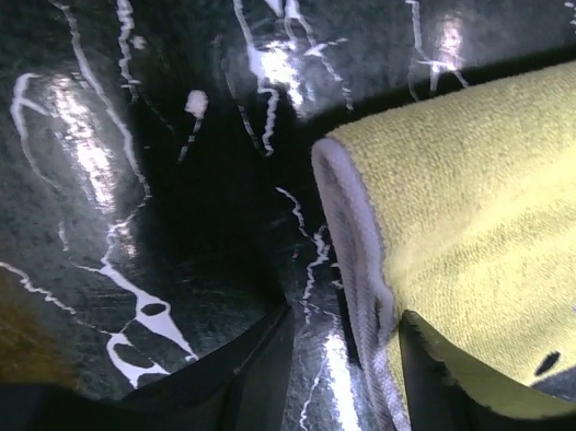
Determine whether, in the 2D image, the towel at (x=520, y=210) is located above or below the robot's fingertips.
above
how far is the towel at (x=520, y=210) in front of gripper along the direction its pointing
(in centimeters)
2.4 centimeters
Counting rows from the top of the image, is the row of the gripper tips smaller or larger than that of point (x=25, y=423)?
smaller
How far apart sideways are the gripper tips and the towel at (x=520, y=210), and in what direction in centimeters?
right: 5.8 centimeters
